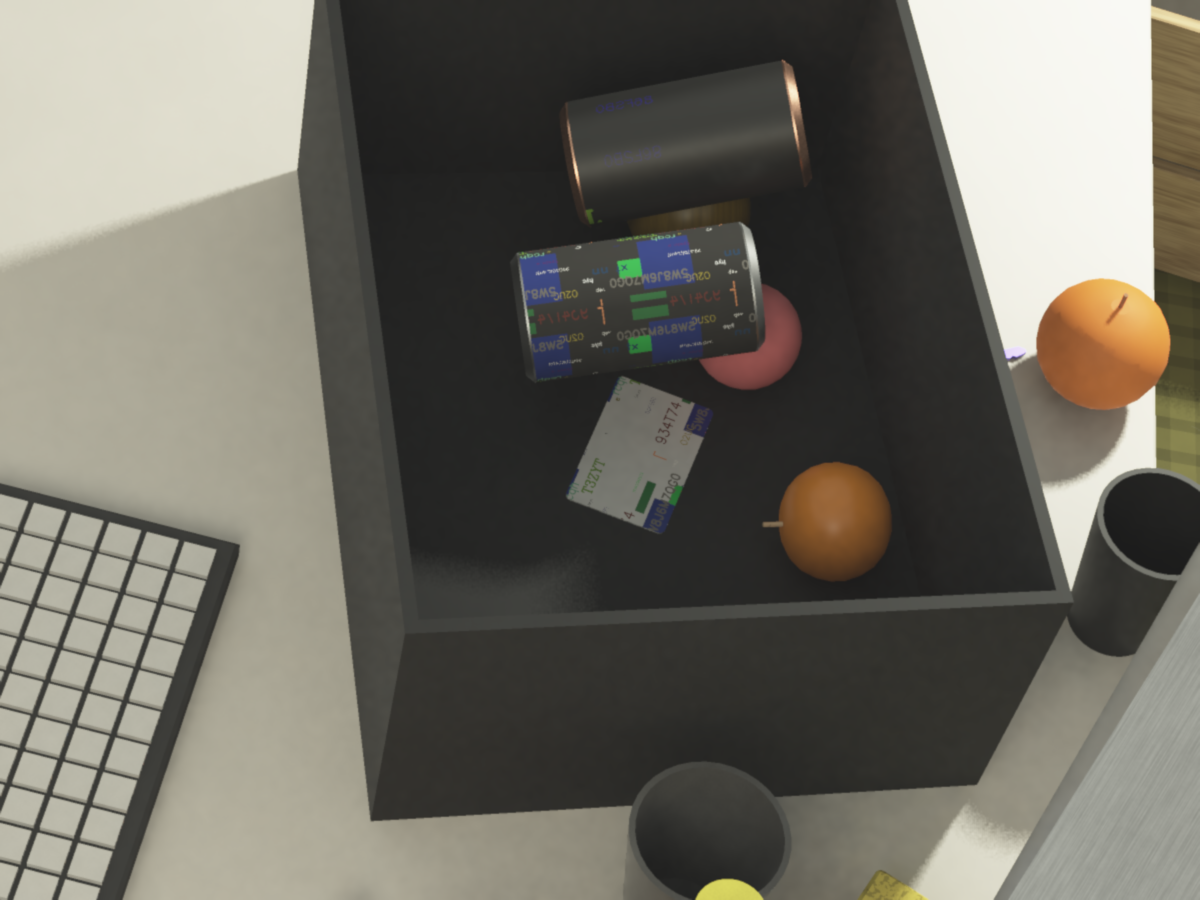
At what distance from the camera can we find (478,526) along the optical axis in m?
1.476

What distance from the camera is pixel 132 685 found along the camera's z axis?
138.1 cm

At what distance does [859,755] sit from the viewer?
54.77 inches

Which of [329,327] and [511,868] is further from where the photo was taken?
[329,327]

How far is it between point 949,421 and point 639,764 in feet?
0.767

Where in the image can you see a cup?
(1148, 537)

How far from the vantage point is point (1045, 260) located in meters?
1.639

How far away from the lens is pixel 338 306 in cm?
143.0

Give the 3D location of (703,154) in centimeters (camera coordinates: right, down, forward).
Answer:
(5.3, -15.0, 148.1)

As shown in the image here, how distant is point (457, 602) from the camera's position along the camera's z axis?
1448 mm

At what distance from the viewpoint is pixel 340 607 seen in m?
1.439

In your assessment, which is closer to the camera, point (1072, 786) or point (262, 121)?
point (1072, 786)

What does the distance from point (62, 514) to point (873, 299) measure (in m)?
0.442

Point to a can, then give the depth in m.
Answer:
(638, 301), 1.445 m

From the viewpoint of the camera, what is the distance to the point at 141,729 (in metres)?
1.365

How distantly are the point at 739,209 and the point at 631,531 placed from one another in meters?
0.191

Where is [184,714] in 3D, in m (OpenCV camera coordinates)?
(-0.197, 0.126, 1.387)

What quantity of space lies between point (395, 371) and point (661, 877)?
31.5 cm
